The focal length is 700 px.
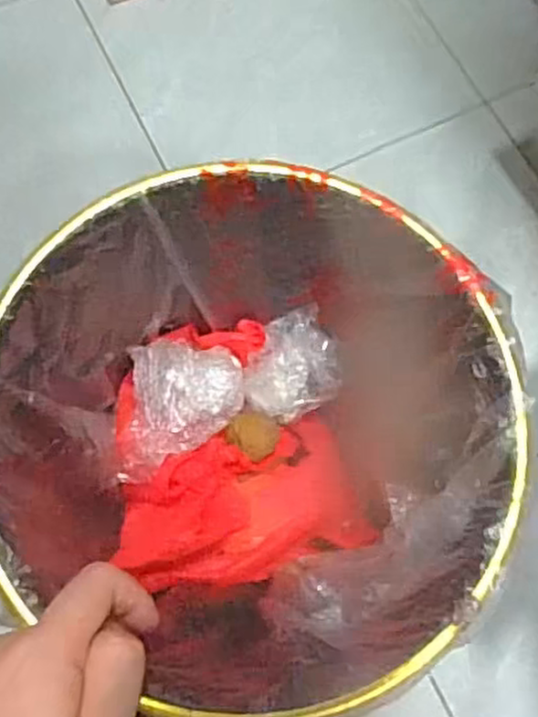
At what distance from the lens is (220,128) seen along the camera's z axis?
0.610 meters

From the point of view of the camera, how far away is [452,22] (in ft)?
2.101

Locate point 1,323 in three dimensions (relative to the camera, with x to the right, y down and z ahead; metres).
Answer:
(-0.115, -0.015, 0.302)

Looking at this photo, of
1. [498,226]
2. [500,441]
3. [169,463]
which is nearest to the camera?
[500,441]

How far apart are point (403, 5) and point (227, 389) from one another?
0.452 metres

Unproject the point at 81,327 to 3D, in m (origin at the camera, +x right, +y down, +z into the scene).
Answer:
(-0.097, -0.016, 0.363)

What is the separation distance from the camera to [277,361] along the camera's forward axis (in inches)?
15.93

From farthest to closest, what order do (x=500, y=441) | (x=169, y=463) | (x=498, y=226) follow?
(x=498, y=226)
(x=169, y=463)
(x=500, y=441)

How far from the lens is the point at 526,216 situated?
593mm

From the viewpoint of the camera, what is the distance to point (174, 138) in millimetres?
609

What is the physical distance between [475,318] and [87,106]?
0.435 m

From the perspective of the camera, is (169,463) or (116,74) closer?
(169,463)

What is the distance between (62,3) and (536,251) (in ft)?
1.551

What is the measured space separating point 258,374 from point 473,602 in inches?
7.26

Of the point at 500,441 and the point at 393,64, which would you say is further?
the point at 393,64

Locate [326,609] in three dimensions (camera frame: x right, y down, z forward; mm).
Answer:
(27, 120, 335)

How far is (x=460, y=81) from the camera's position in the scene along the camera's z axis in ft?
2.046

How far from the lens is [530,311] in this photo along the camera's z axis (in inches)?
22.53

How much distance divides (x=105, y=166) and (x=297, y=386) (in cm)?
31.6

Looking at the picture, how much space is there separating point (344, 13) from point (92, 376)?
0.451 m

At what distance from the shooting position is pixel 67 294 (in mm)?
335

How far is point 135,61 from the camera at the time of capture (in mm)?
615

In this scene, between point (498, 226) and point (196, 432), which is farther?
point (498, 226)
